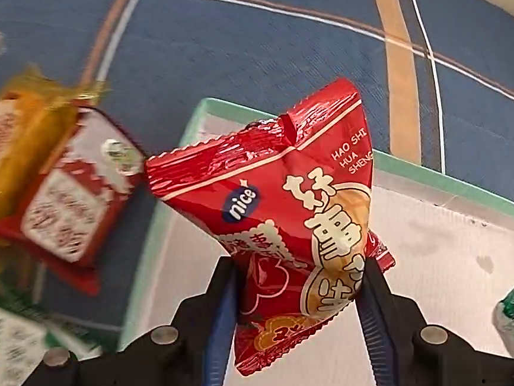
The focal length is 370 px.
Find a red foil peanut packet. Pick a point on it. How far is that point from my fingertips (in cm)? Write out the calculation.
Where the fingertips would meet: pixel (293, 268), depth ~ 13.1 cm
Red foil peanut packet: pixel (290, 218), depth ~ 9.4 cm
Forward = object depth - fingertip depth = 9.4 - 13.1 = -3.7 cm
Right of the fingertips ~ -0.1 cm
Down from the fingertips ~ -2.3 cm
Distance = sqrt(forward**2 + right**2 + down**2) = sqrt((-3.7)**2 + (-0.1)**2 + (-2.3)**2) = 4.4 cm
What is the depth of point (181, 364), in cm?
6.9
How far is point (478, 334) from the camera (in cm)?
20.6
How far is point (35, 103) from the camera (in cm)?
13.9
